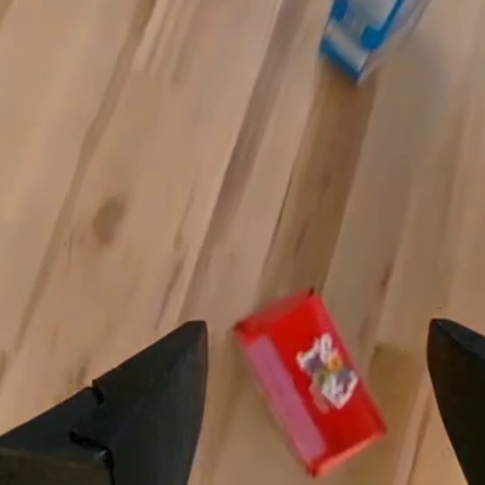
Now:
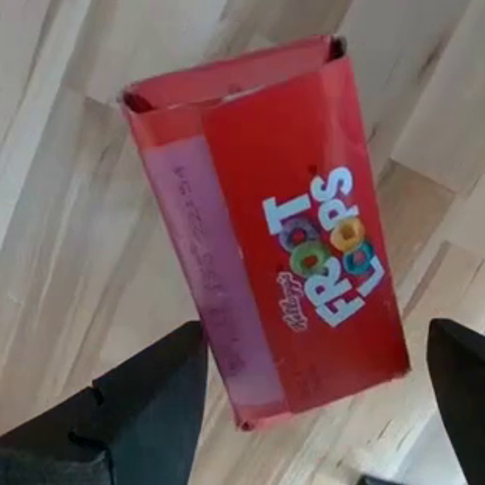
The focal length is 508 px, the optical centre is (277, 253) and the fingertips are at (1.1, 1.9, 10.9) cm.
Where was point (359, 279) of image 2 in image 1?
[346, 383]
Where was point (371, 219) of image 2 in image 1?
[345, 355]
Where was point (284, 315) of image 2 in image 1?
[316, 405]
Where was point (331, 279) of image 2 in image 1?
[333, 384]
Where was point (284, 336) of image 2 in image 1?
[319, 416]
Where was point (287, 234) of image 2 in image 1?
[309, 368]
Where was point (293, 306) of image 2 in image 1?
[319, 400]
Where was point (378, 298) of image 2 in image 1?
[358, 392]
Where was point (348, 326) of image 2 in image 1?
[347, 407]
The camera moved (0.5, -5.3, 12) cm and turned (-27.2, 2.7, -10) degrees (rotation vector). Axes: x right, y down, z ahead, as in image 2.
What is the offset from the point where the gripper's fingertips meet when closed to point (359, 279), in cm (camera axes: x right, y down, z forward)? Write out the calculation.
Match in image 1: (346, 383)
Lens distortion: small
Corrected for the turn = (346, 383) rotated by (27.2, -2.7, 10) degrees = (319, 146)
Disparity in y = 146 - 279 = -133 px
Pixels from centre = 146 - 253 = -107 px
Depth = (focal length * move down - pixels from centre * move ahead) / disparity = (508 * (-5.3) - (-107) * 12) / (-133) = (-2692.4 - (-1284)) / (-133) = -1408.4 / (-133) = 10.6 cm
Right of the camera = (x - centre x) * depth / focal length = (359 - 277) * 10.6 / 508 = 1.7 cm
Down from the camera = (y - centre y) * depth / focal length = (279 - 253) * 10.6 / 508 = 0.5 cm
Offset = (right, down, depth) - fingertips = (1.7, 0.5, 10.6) - (1.1, 1.9, 10.9) = (0.6, -1.4, -0.3) cm
Would the fingertips close on that exact spot? maybe
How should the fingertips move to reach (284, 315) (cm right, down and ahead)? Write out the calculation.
Match in image 1: (316, 405)
Lens distortion: small
Corrected for the turn = (316, 405) rotated by (27.2, -2.7, 10) degrees = (286, 162)
Disparity in y = 162 - 315 = -153 px
Pixels from centre = 162 - 253 = -91 px
Depth = (focal length * move down - pixels from centre * move ahead) / disparity = (508 * (-5.3) - (-91) * 12) / (-153) = (-2692.4 - (-1092)) / (-153) = -1600.4 / (-153) = 10.5 cm
Right of the camera = (x - centre x) * depth / focal length = (284 - 277) * 10.5 / 508 = 0.1 cm
Down from the camera = (y - centre y) * depth / focal length = (315 - 253) * 10.5 / 508 = 1.3 cm
Offset = (right, down, depth) - fingertips = (0.1, 1.3, 10.5) - (1.1, 1.9, 10.9) = (-1.0, -0.6, -0.4) cm
Would the fingertips close on that exact spot? yes
